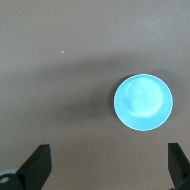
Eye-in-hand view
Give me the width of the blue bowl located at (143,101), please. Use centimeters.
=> 12.3 cm
